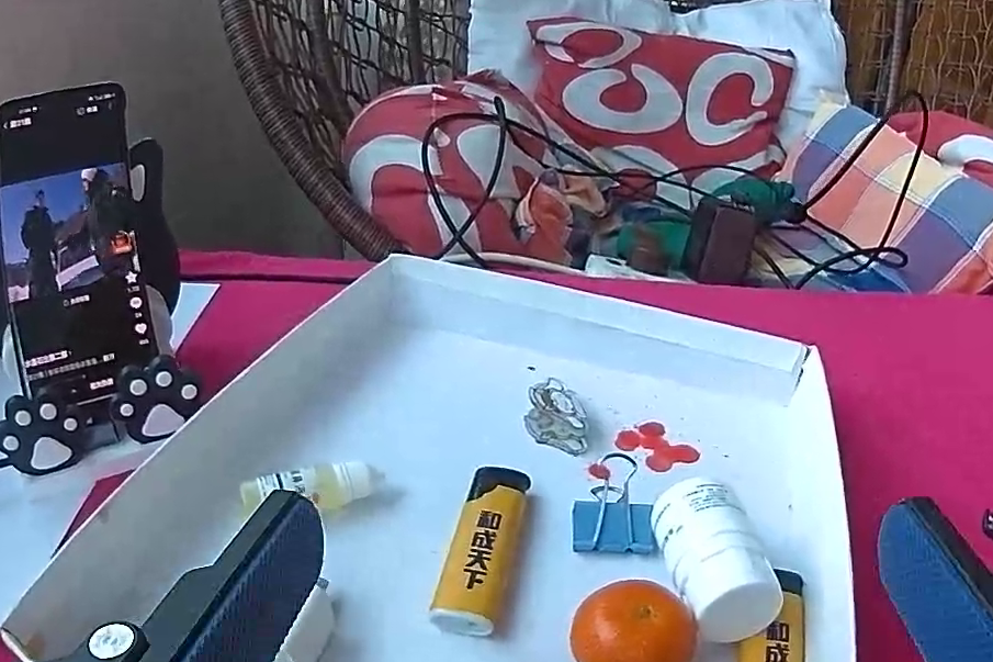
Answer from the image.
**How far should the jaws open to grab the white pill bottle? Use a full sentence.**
A grasp on the white pill bottle requires a jaw opening of about 0.034 meters.

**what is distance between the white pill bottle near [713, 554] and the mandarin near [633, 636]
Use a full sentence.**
The 3D distance between the white pill bottle and the mandarin comes to 0.042 meters.

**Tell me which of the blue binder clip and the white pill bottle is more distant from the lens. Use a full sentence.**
Of the two, the blue binder clip and the white pill bottle, the farther is the blue binder clip.

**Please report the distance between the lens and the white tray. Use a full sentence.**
In this image, the depth of the white tray is roughly 0.386 meters.

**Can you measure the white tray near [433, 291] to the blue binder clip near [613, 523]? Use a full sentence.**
Measured in 3D, the distance from the white tray to the blue binder clip is 0.186 meters.

